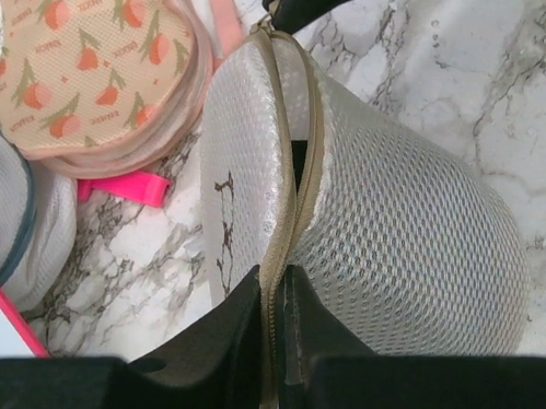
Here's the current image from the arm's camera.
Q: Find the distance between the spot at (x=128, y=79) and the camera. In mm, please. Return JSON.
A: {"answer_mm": 411}
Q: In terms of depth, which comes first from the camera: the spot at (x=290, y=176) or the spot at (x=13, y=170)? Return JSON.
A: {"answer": "spot at (x=290, y=176)"}
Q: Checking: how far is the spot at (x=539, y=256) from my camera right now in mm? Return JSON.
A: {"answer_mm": 311}
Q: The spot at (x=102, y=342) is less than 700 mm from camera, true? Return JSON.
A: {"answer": true}
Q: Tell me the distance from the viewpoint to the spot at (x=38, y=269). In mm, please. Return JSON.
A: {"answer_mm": 386}
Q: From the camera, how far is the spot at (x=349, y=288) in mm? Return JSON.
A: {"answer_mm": 156}
